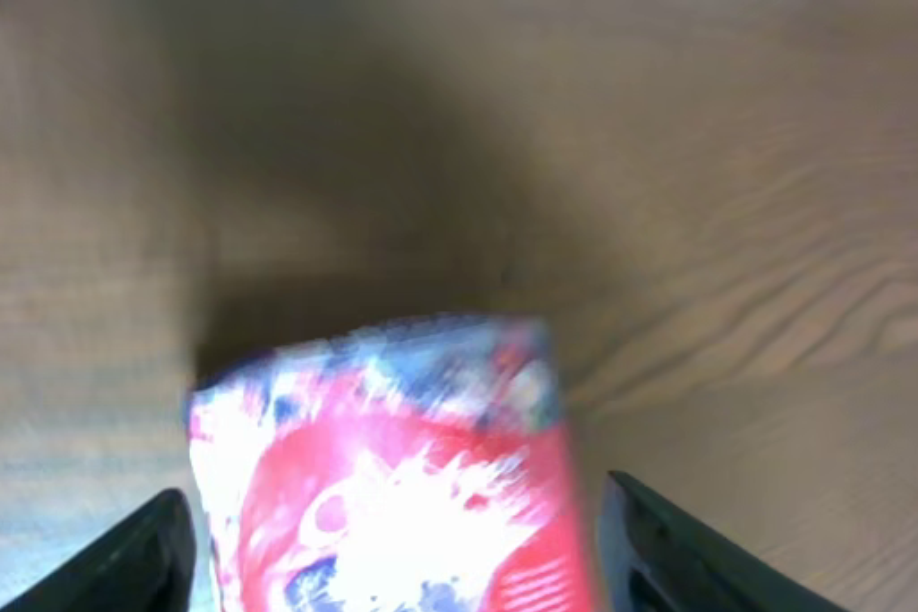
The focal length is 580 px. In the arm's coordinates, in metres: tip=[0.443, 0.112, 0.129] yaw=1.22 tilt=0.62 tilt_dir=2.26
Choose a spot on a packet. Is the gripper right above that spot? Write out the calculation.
Packet: pixel (392, 546)
Going straight down, the gripper lands at: (293, 466)
Error right in the picture ≈ 0.028 m
Error up in the picture ≈ -0.023 m
Picture right, in the arm's axes = (cos(yaw), sin(yaw)) = (cos(1.22), sin(1.22)) = (0.344, 0.939)
Picture up, in the arm's axes = (-sin(yaw), cos(yaw)) = (-0.939, 0.344)
Move = error right × picture right + error up × picture up = 0.028 × (0.344, 0.939) + (-0.023) × (-0.939, 0.344) = (0.031, 0.018) m
New position = tip + move = (0.443, 0.112) + (0.031, 0.018) = (0.474, 0.130) m
Length of the move = √(0.031² + 0.018²) = 0.036 m
Lined up (within 0.02 m)? 0.036 ≥ 0.02, so no
